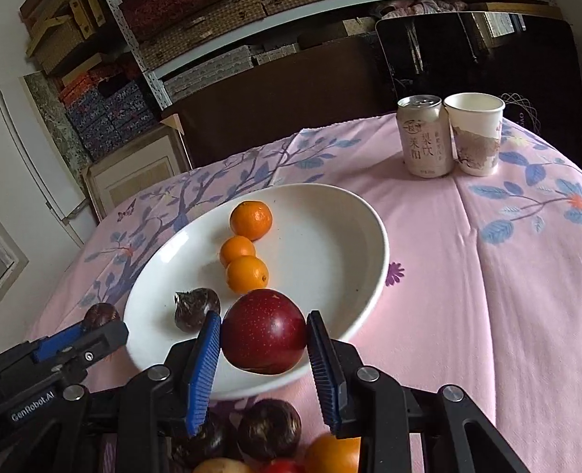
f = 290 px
The direct distance between the surface at (189,162) and the surface at (460,282) works out to 1132 mm.
Along the camera's viewing axis, the surface at (279,80) is 992 mm out.
The range from the camera to the surface at (141,163) is 1163 mm.
